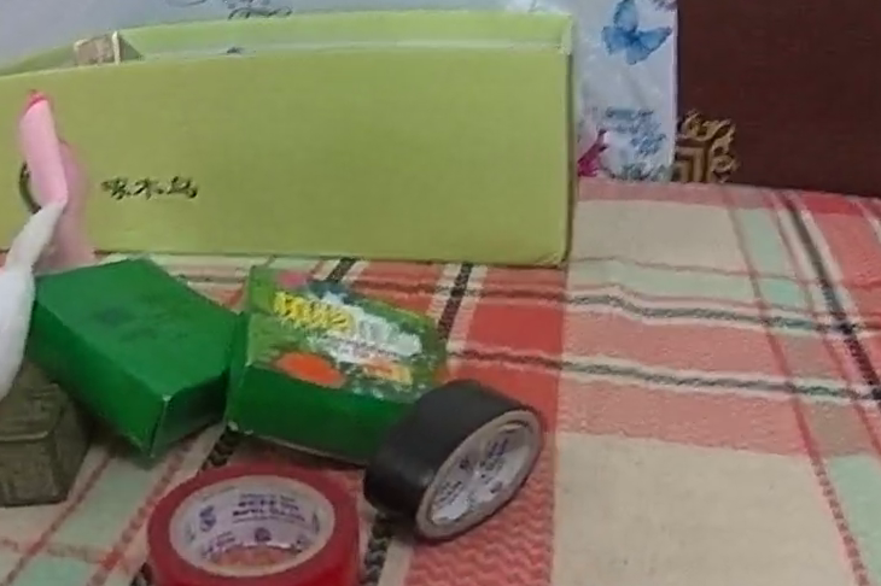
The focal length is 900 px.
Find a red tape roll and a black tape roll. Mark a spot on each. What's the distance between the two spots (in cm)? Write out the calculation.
Red tape roll: pixel (255, 555), depth ≈ 19.0 cm
Black tape roll: pixel (454, 458), depth ≈ 20.3 cm
Offset across the image ≈ 4.9 cm
Depth offset = 20.3 - 19.0 = 1.3 cm
Distance = √(offset across the image² + depth offset²) = √(4.9² + 1.3²) = 5.1 cm
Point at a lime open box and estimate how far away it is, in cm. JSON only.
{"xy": [291, 157], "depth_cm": 35.3}
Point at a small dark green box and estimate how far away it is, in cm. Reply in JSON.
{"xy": [31, 452], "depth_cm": 22.9}
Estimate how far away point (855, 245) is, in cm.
35.7
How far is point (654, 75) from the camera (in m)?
0.443
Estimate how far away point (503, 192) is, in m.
0.337
